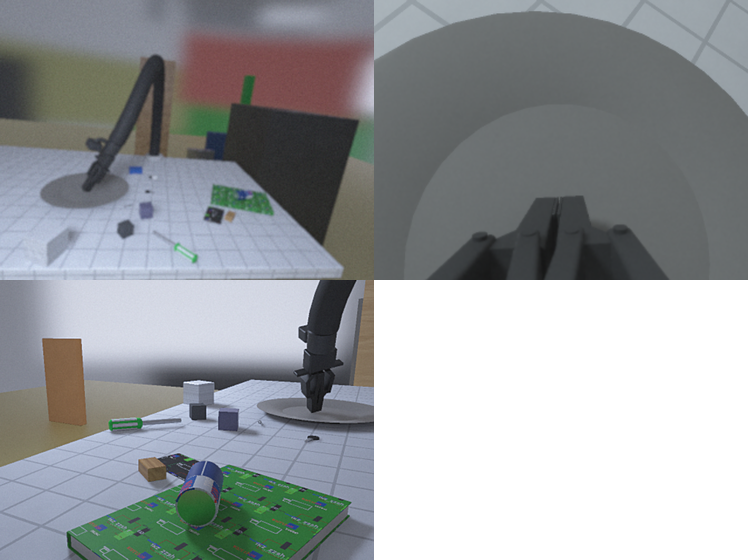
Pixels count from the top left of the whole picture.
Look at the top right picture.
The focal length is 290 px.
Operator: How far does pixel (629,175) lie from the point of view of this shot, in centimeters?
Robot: That's 15.9cm.
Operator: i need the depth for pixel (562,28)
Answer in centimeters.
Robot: About 17.3cm from the camera.
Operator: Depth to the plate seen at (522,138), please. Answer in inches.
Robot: About 6.2in.
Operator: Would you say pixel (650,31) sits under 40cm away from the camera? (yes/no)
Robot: Yes
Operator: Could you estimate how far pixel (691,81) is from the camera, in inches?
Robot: About 6.9in from the camera.
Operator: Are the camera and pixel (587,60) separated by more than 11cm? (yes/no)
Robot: Yes
